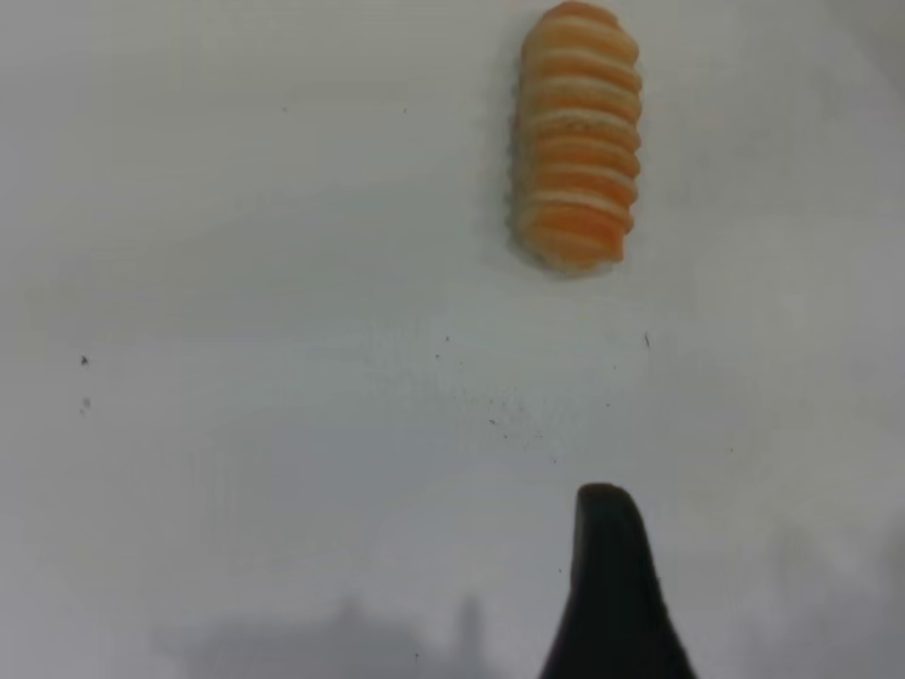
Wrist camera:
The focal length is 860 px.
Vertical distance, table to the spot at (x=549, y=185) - 36 mm
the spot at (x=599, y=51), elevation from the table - 37 mm
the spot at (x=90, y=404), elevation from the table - 0 mm
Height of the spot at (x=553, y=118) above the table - 36 mm
